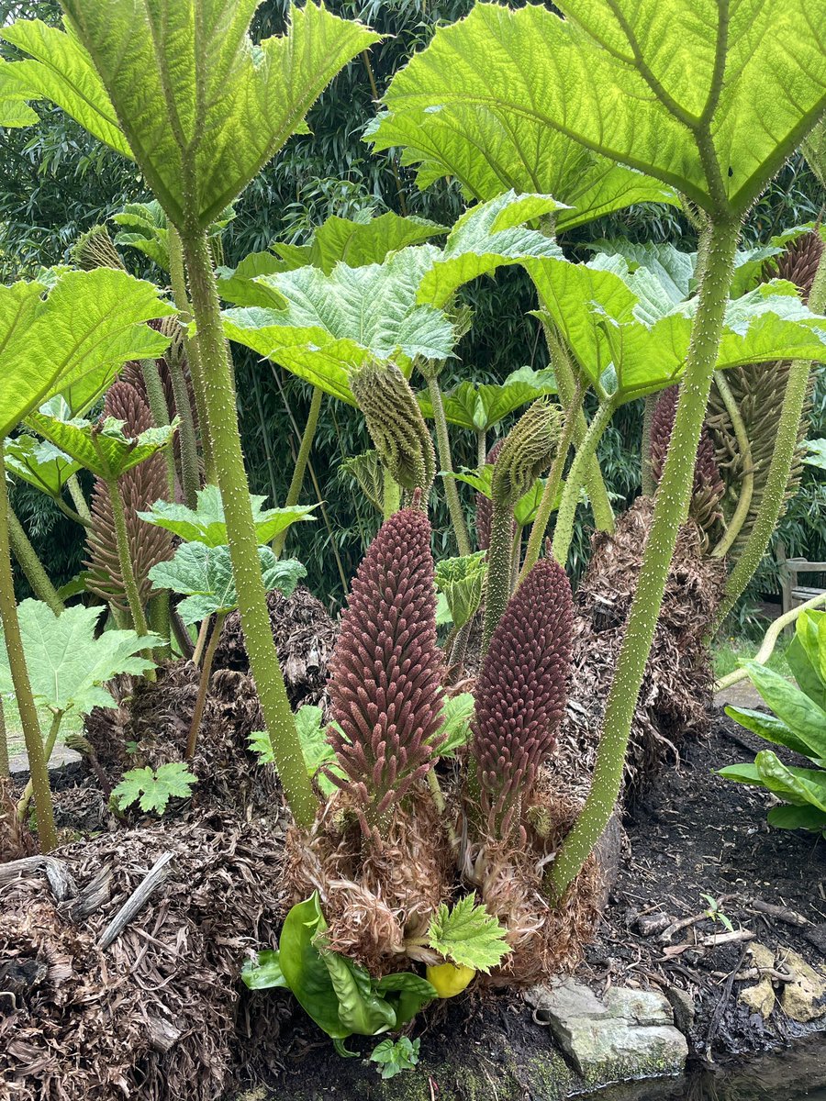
Quick check: width of the purple-red flower cone at (387,667)? I need it in cm. Just the number.
Answer: 13
Please tell me how long the thick green stem at (652,561) is. I need it in cm. Just the number.
Answer: 81
How far is the large green leaf at (508,160) from where the picture was taken? I need it in cm. Just the number.
Answer: 182
how long is the purple-red flower cone at (387,667) actually, not in the image
I need it in cm. Just the number.
Answer: 35
